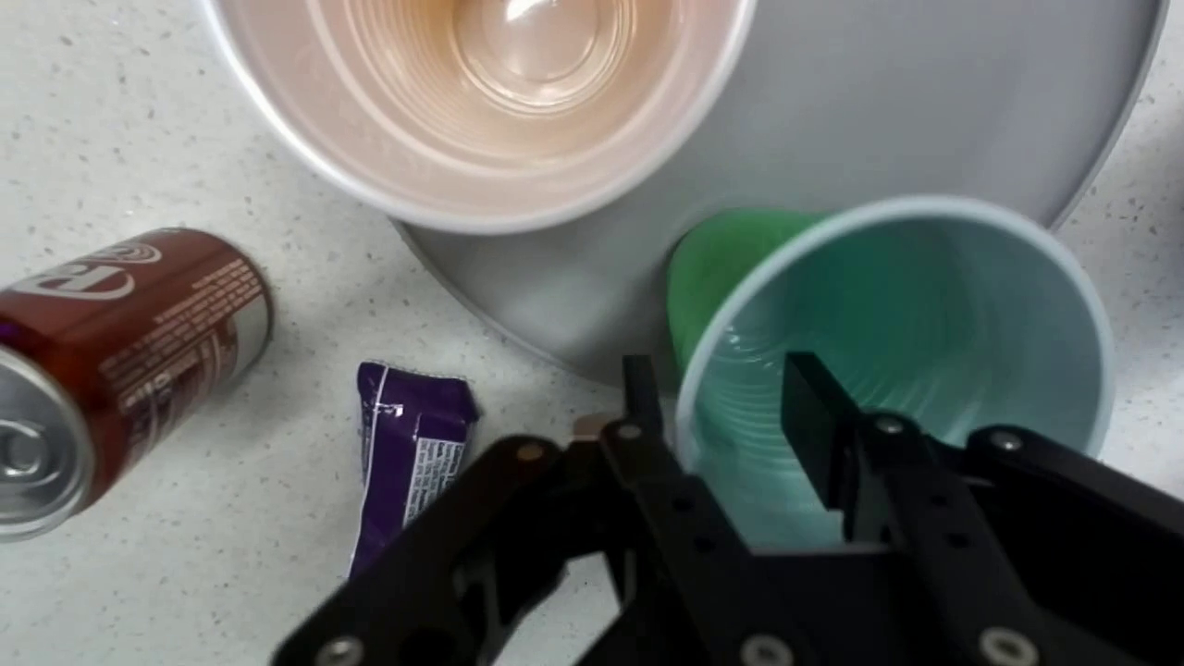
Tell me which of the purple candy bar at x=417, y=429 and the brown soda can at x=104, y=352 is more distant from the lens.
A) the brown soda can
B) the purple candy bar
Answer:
B) the purple candy bar
